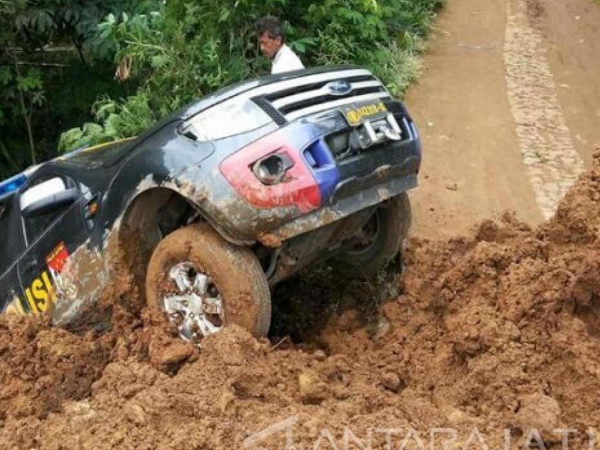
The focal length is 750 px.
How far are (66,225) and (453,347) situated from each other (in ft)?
7.53

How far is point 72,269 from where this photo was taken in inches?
170

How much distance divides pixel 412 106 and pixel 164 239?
15.0 ft

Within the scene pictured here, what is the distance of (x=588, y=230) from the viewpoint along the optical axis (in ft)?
13.5

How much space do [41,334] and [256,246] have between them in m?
1.39

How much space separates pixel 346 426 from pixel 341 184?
3.82ft

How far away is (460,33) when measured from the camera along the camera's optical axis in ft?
33.3

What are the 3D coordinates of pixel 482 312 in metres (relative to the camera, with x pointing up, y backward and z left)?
(-0.44, -3.80, -0.91)

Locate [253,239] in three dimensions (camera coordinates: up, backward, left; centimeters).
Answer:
(-7, -364, 23)

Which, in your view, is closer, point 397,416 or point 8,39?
point 397,416

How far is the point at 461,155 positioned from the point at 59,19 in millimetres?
5258

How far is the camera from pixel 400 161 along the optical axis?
13.0ft

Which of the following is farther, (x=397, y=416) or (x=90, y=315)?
(x=90, y=315)

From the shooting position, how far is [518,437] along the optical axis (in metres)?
3.05

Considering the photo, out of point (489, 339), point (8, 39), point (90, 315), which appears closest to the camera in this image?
point (489, 339)

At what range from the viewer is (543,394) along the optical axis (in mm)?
3269

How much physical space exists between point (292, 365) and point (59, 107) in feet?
24.3

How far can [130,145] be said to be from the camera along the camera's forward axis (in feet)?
13.5

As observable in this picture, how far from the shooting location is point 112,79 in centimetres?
1002

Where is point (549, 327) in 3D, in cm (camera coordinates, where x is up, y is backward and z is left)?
(-47, -350, -115)

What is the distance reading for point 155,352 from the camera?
381 centimetres

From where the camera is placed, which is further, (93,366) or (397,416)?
(93,366)

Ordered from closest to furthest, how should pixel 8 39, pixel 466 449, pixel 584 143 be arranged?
1. pixel 466 449
2. pixel 584 143
3. pixel 8 39
